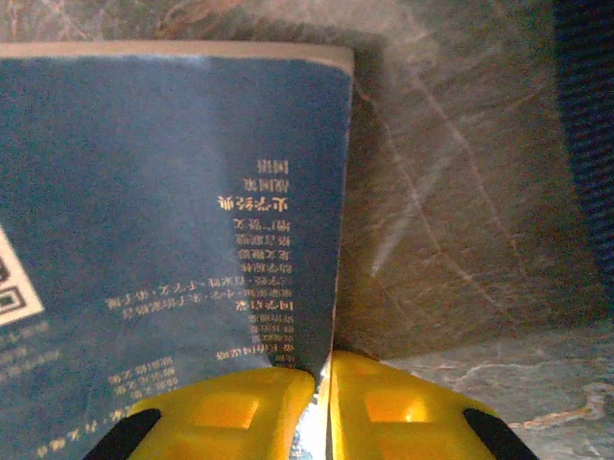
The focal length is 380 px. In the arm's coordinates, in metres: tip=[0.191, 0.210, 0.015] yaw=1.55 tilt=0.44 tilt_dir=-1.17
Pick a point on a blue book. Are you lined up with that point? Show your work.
Blue book: pixel (174, 172)
Spot straight below the gripper: (312, 367)
Gap right in the picture ~ -0.021 m
Gap up in the picture ~ 0.054 m
Picture right, in the arm's axes = (cos(yaw), sin(yaw)) = (cos(1.55), sin(1.55)) = (0.021, 1.000)
Picture up, in the arm's axes = (-sin(yaw), cos(yaw)) = (-1.000, 0.021)
Move = gap right * picture right + gap up * picture up = -0.021 * (0.021, 1.000) + 0.054 * (-1.000, 0.021) = (-0.054, -0.020) m
Target = tip + move = (0.191, 0.210) + (-0.054, -0.020) = (0.137, 0.190) m
Distance to move = sqrt((-0.054)**2 + (-0.020)**2) = 0.058 m
Lined up (within 0.02 m)? 0.058 >= 0.02, so no
